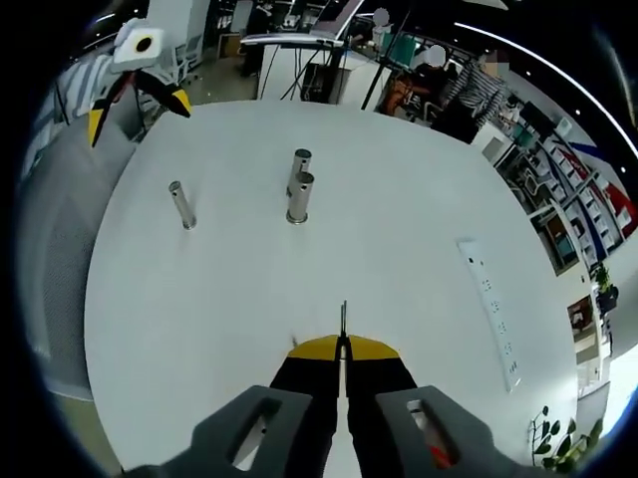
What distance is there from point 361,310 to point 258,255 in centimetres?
12.4

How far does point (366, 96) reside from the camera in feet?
4.956

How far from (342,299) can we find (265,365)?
104 millimetres

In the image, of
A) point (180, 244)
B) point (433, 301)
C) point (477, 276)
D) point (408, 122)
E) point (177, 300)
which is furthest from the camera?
point (408, 122)

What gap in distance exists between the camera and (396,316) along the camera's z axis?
0.732 ft

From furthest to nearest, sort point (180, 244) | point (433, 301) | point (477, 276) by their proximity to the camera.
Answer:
point (477, 276) → point (433, 301) → point (180, 244)

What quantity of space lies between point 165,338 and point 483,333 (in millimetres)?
405

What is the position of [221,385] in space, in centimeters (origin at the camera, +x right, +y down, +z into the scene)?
(-9.9, 12.7, 14.0)

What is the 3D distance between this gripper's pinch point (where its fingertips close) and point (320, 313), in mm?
81

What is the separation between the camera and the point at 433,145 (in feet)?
1.715

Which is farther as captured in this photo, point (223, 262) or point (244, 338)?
point (223, 262)

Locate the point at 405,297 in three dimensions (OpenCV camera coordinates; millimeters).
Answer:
(87, 63, 239)

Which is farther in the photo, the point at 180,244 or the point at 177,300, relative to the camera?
the point at 180,244

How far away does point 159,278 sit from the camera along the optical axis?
16.8 centimetres

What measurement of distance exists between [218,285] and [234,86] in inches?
130.50

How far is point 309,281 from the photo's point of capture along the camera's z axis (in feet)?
0.718

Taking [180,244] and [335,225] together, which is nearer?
[180,244]

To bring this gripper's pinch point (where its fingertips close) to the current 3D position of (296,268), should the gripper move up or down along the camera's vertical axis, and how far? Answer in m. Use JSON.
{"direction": "up", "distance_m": 0.037}

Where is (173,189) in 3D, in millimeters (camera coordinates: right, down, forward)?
(-152, -53, 157)

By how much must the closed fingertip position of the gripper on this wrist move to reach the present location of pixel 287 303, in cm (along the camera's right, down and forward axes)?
(-4.8, -0.4, 7.5)

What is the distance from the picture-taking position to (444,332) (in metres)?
0.227

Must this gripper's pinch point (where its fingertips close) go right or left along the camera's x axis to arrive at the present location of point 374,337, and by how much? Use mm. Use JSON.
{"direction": "right", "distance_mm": 40}

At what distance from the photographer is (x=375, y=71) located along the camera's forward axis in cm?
142.9

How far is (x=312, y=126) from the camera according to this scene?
0.387 meters

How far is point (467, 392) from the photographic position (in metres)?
0.186

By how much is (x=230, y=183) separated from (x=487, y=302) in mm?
436

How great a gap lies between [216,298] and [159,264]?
0.271 feet
